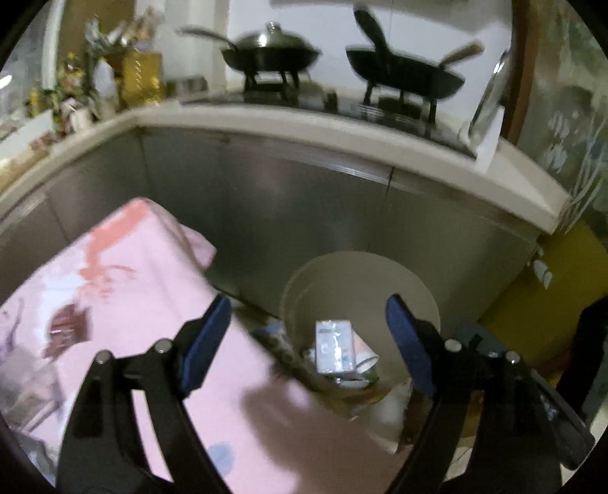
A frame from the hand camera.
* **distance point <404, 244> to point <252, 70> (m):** 0.558
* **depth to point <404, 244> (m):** 0.429
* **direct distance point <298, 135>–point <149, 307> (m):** 0.341
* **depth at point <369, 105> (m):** 0.521
